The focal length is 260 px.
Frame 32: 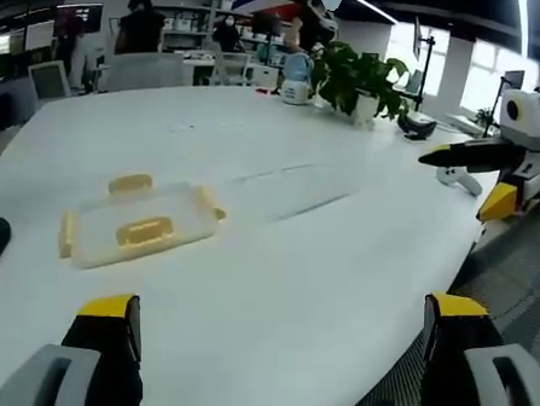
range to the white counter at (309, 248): 28.6 centimeters
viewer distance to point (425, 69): 179.1 centimeters
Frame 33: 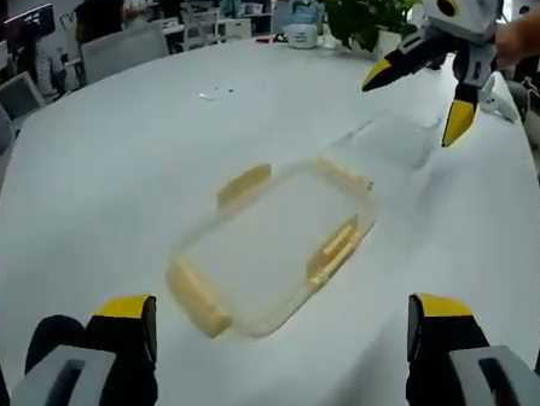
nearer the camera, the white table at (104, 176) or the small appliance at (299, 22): The white table
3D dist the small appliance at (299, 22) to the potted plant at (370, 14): 28.4 centimeters
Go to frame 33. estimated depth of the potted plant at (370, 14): 57.0 centimeters
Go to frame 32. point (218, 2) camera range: 446.0 centimeters
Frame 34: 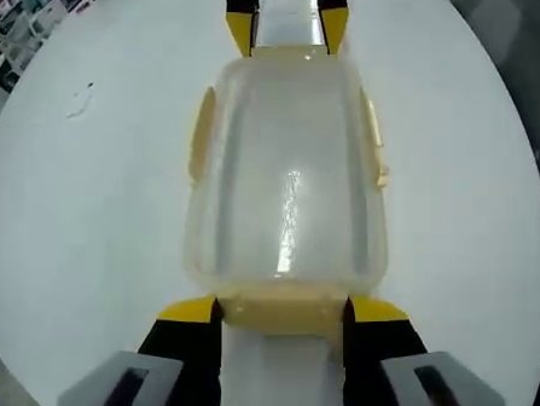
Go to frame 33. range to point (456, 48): 19.9 centimeters
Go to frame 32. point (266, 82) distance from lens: 309.3 centimeters
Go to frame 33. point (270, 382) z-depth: 13.2 centimeters
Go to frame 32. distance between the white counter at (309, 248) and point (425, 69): 239.3 centimeters
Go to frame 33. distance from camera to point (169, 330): 15.7 centimeters
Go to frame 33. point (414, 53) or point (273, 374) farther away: Point (414, 53)
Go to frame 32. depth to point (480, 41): 332.8 centimeters
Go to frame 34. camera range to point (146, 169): 22.2 centimeters
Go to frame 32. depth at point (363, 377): 15.8 centimeters
